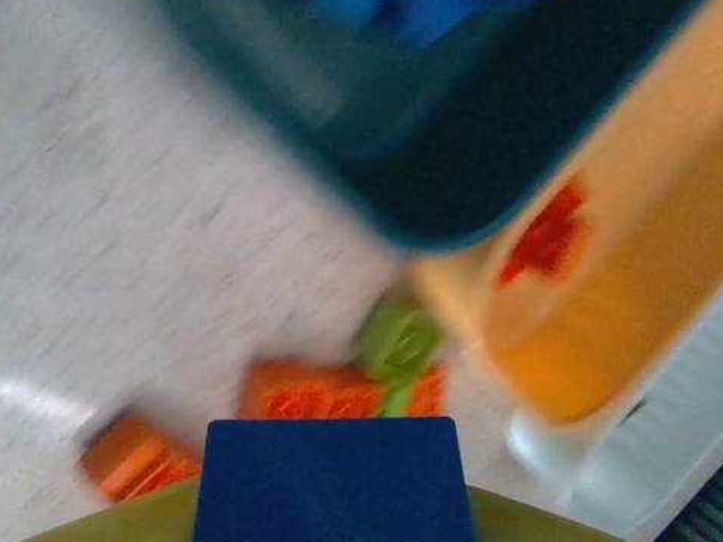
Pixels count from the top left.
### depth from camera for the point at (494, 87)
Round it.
24 centimeters

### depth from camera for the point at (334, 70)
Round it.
22 centimeters

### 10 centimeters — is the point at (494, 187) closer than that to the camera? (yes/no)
no

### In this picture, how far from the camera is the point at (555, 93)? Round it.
22 centimeters

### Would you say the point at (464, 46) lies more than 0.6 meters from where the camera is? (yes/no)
no

